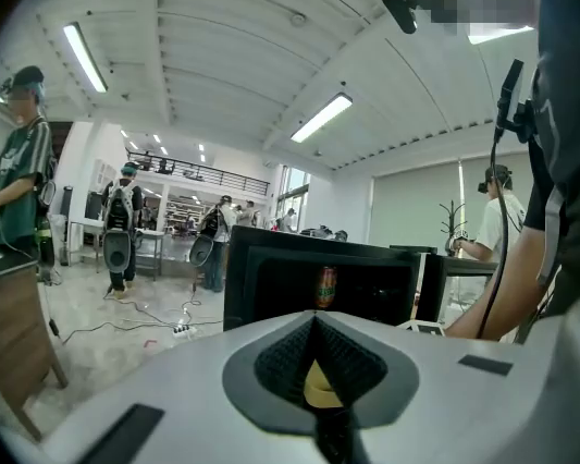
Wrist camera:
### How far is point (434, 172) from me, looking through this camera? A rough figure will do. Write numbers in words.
One hundred ninety-two centimetres

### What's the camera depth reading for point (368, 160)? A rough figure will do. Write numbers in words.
Two hundred eighty-nine centimetres

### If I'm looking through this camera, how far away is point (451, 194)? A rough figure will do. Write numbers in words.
One hundred seventy-one centimetres

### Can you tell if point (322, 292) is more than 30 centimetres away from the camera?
Yes

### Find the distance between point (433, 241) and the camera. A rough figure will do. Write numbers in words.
One hundred ninety-four centimetres

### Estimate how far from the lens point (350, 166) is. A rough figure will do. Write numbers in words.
Three hundred thirty-one centimetres

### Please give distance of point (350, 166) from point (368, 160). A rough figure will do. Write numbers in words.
Forty-seven centimetres

